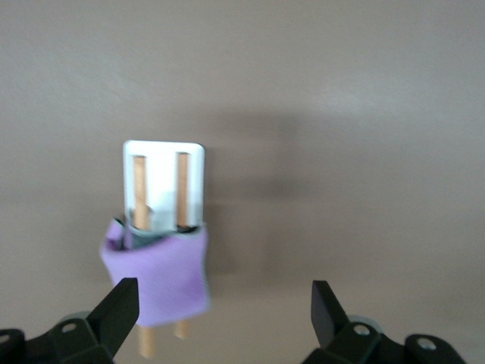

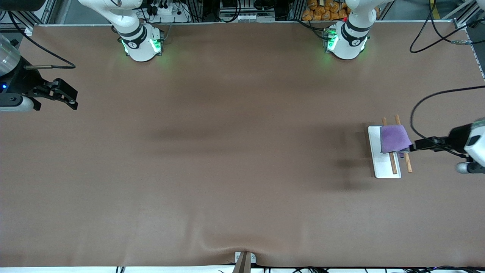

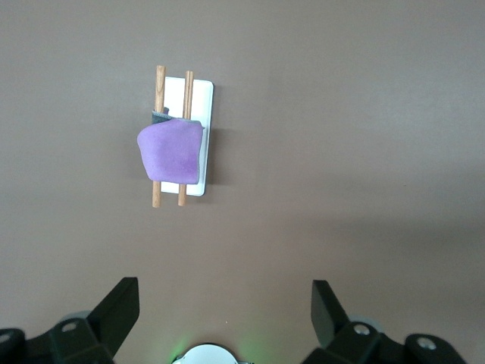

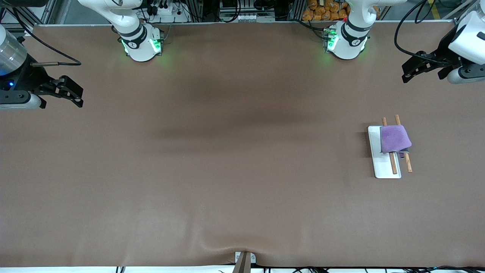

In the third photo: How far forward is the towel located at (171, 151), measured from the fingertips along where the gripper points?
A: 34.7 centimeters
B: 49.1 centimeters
A
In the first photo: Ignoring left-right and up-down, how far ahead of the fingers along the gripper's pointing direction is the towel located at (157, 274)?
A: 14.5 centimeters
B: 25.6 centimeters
A
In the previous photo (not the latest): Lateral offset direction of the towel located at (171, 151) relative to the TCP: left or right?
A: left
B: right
A
